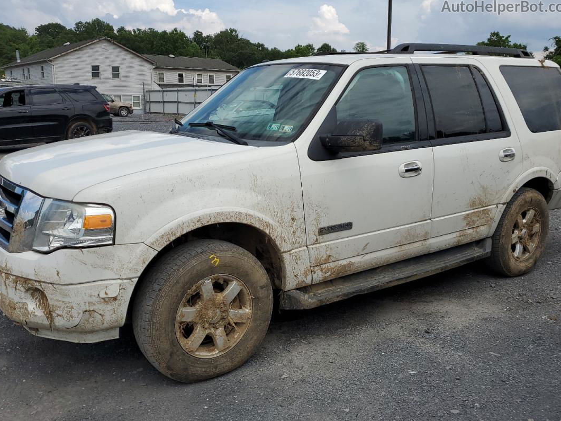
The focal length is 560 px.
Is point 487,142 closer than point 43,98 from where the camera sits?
Yes

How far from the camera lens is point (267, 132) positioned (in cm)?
380

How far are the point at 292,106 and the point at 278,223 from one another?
879 mm

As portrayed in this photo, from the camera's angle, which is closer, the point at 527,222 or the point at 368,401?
the point at 368,401

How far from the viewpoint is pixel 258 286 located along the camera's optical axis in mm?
3446

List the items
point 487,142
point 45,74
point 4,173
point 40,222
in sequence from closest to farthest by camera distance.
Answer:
point 40,222, point 4,173, point 487,142, point 45,74

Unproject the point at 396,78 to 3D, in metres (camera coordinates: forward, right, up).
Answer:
(4.24, 0.86, 0.98)

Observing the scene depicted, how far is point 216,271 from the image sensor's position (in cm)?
324

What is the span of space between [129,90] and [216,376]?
170 feet

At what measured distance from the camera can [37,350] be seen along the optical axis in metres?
3.81

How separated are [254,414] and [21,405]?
1.32 meters

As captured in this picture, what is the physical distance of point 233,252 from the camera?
10.9 feet

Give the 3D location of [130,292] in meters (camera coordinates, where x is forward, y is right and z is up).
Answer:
(3.06, -0.81, -0.44)

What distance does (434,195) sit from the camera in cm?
427

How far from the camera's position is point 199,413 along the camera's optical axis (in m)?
3.08

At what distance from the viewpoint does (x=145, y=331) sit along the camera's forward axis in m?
3.10

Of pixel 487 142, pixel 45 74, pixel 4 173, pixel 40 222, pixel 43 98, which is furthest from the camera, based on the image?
pixel 45 74

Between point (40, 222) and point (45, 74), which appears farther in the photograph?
point (45, 74)

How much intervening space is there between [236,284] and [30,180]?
1315 millimetres

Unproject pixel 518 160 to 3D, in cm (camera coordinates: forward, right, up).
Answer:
(487, 204, 43)

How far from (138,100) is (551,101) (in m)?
51.1

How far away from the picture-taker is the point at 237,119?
4.10 m

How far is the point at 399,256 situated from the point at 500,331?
2.97 feet
